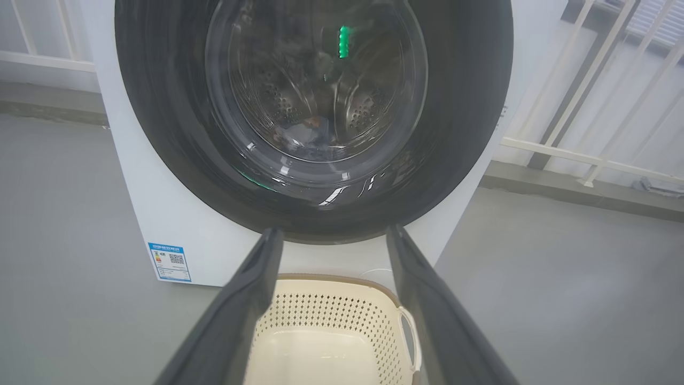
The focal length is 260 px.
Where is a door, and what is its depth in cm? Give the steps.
Position in the image: (160, 134)
Edges: (139, 122), (494, 122)
Apparent size = 494 − 139 = 355 px
Physical size ≈ 44.8 cm
Depth = focal length × physical size / apparent size = 260 × 44.8 / 355 = 32.8 cm
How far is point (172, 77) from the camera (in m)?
0.317
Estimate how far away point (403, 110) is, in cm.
36.9
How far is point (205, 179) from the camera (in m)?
0.373
